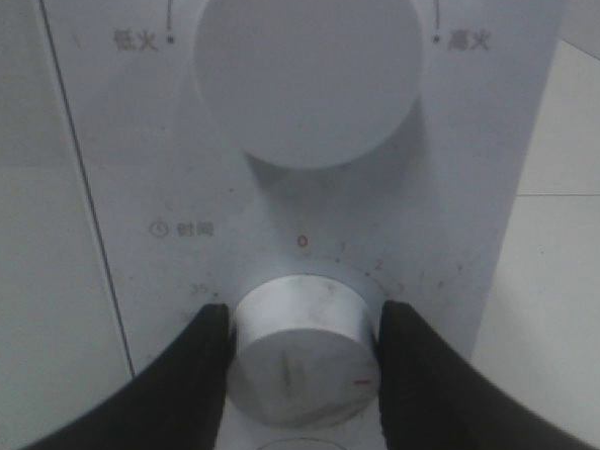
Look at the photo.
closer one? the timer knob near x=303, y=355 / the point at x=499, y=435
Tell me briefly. Closer: the point at x=499, y=435
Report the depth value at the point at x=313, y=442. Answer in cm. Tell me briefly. Looks like 15.9cm.
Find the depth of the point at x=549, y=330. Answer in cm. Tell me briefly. About 29.0cm.
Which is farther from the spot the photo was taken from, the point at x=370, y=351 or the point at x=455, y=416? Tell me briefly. Looks like the point at x=370, y=351.
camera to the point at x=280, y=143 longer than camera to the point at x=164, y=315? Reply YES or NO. NO
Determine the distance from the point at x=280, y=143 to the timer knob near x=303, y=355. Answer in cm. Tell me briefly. About 5.1cm.
